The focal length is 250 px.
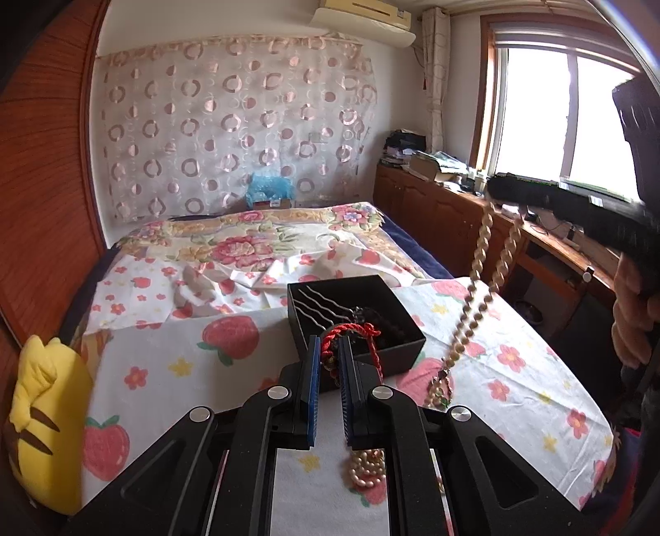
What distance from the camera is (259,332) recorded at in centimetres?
31.8

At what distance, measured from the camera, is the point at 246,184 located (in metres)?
1.89

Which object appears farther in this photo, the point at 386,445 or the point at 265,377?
the point at 265,377

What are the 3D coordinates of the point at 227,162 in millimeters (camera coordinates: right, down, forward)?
(-798, -918, 1716)

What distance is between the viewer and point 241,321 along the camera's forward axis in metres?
0.33

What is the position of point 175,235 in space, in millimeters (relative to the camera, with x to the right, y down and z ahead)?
(-769, -223, 1089)

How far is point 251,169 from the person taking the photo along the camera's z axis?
183.1 centimetres

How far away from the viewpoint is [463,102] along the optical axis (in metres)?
1.50

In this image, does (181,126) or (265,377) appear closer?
(265,377)

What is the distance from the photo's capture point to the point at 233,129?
1.58m

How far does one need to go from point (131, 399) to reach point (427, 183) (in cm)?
192.8

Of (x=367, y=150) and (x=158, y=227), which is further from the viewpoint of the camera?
(x=367, y=150)

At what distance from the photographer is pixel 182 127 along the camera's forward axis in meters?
1.40

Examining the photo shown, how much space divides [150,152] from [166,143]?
14.8 centimetres

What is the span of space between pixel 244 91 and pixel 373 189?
1.48 m

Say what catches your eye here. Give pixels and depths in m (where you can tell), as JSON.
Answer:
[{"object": "yellow plush toy", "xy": [45, 425]}, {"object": "black open box", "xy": [406, 351], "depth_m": 0.253}, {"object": "strawberry-print sheet", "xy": [206, 371], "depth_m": 0.256}, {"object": "pearl necklace", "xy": [472, 288]}, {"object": "wooden sideboard", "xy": [446, 215], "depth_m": 1.549}, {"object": "red cord bracelet", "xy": [351, 335]}]

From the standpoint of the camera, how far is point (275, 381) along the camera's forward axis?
261 millimetres

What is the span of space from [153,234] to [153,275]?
0.39m
